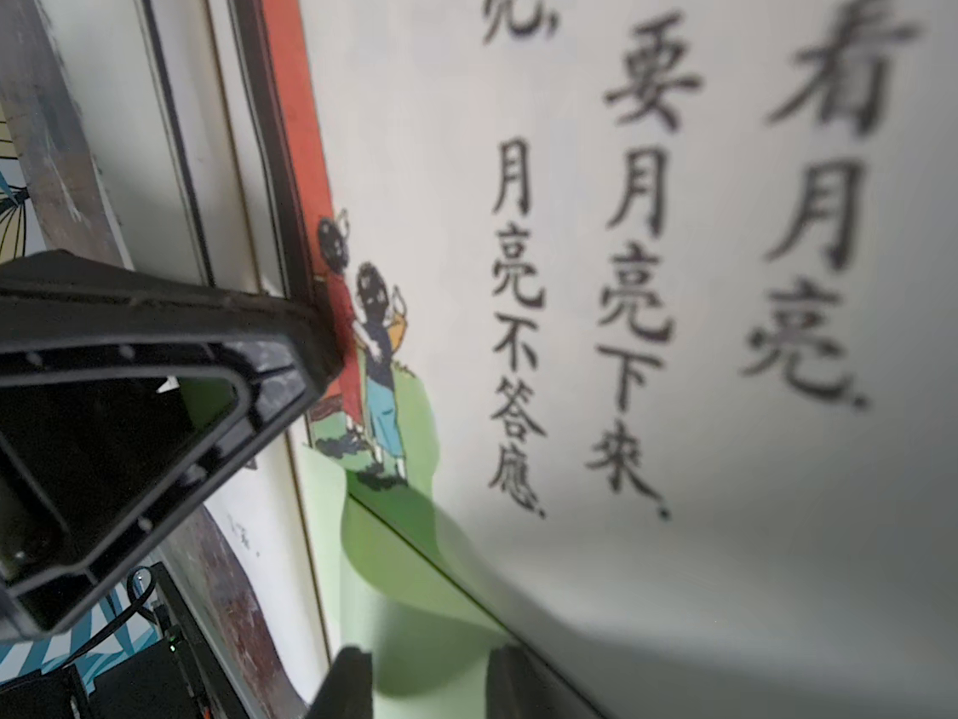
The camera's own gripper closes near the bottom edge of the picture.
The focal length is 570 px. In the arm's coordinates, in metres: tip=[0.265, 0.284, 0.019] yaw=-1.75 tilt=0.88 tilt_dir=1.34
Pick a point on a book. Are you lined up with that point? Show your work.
Book: pixel (418, 599)
Going straight down, the gripper lands at: (450, 662)
Error right in the image ≈ -0.010 m
Error up in the image ≈ 0.005 m
Image right, in the arm's axes = (cos(yaw), sin(yaw)) = (cos(-1.75), sin(-1.75)) = (-0.178, -0.984)
Image up, in the arm's axes = (-sin(yaw), cos(yaw)) = (0.984, -0.178)
Move = error right · image right + error up · image up = -0.010 · (-0.178, -0.984) + 0.005 · (0.984, -0.178) = (0.007, 0.009) m
Target = tip + move = (0.265, 0.284) + (0.007, 0.009) = (0.272, 0.293) m
Length of the move = √(0.007² + 0.009²) = 0.011 m
Lined up (within 0.02 m)? 0.011 < 0.02, so yes
